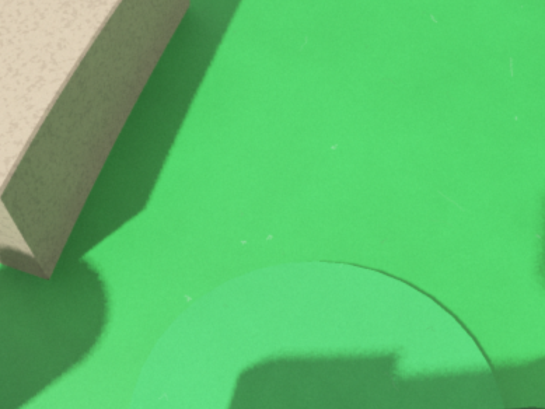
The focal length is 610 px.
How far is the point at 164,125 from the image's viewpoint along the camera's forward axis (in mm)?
199

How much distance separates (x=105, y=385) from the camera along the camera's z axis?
152 mm

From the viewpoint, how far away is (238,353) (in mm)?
155

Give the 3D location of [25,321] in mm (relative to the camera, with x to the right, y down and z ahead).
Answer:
(-69, 33, 160)

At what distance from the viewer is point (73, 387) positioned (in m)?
0.151

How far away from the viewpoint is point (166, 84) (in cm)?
20.8

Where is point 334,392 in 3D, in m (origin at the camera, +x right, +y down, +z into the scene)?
(0.015, 0.048, 0.150)

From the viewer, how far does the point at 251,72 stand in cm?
21.3

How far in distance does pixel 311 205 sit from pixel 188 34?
86 millimetres

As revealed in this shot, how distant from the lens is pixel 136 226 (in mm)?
178

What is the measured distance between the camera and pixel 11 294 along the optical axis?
0.164 m

